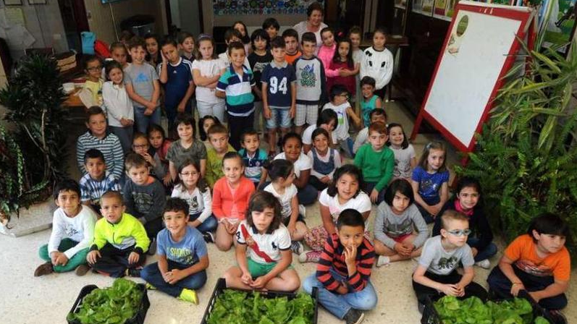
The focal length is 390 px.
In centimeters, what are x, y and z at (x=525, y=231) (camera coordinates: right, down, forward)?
(146, 43, 242)

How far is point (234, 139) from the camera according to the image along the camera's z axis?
366cm

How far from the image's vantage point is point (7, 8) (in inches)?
196

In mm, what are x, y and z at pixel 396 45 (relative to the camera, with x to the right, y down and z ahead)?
(1376, -1481, 5031)

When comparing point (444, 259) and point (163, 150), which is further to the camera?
point (163, 150)

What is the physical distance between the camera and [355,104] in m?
4.33

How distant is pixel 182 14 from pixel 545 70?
25.5 feet

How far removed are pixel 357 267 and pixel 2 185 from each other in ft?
8.22

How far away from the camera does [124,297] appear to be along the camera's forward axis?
79.2 inches

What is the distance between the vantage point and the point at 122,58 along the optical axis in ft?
11.6

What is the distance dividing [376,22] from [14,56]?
218 inches

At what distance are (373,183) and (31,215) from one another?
8.47ft

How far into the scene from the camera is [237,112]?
3489 mm

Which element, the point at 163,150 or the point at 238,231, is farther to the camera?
the point at 163,150

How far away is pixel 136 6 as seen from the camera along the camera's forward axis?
6.74 meters

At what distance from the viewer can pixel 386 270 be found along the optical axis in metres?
2.49

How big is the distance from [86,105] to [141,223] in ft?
4.41

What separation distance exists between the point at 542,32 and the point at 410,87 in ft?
7.99

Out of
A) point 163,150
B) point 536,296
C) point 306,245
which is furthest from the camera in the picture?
point 163,150

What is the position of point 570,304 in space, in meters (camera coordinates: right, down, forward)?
(1.60, 0.81, 2.22)

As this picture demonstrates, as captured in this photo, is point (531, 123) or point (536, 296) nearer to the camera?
point (536, 296)

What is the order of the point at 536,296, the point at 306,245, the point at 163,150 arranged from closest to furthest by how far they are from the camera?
1. the point at 536,296
2. the point at 306,245
3. the point at 163,150

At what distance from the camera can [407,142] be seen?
10.6 ft
